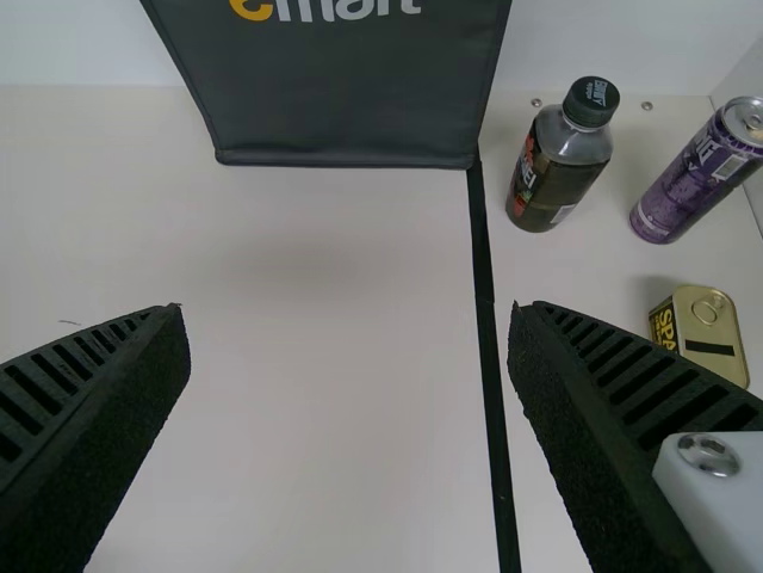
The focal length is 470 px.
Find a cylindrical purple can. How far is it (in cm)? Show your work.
Position in the image: (695, 177)
Opposite edges: (683, 149), (728, 194)
Apparent size = sqrt((728 - 683)^2 + (194 - 149)^2) = 64 px
Real size ≈ 5.7 cm
Depth = focal length * real size / apparent size = 470 * 5.7 / 64 = 41.9 cm
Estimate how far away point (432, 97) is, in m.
0.459
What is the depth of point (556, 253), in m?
0.501
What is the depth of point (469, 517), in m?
0.393
